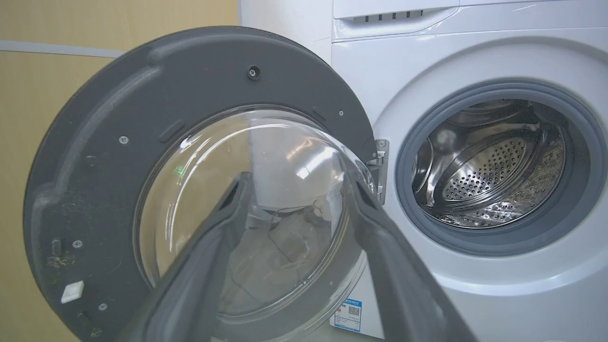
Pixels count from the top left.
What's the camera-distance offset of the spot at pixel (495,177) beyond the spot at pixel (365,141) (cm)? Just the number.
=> 28
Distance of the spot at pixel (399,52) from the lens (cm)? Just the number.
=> 39
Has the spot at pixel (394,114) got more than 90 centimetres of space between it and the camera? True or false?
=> False.
